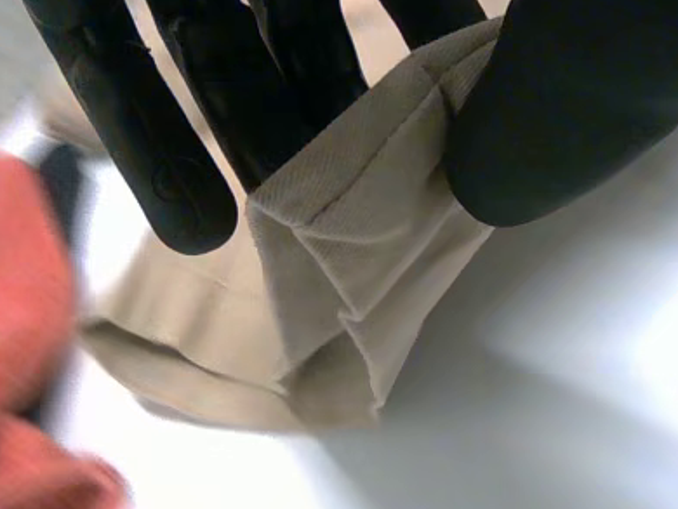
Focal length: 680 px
Camera-to-spot at pixel (421, 414) range? (Unit: centimetres) Answer: About 23.2 cm
Find the depth of the spot at pixel (211, 442). (Unit: centimetres) Answer: About 26.6 cm
Estimate depth: the spot at pixel (164, 445). (Unit: centimetres) Answer: About 27.6 cm
I want to know how far the spot at pixel (105, 289) is from the camera. (Unit: centimetres) Answer: About 38.2 cm
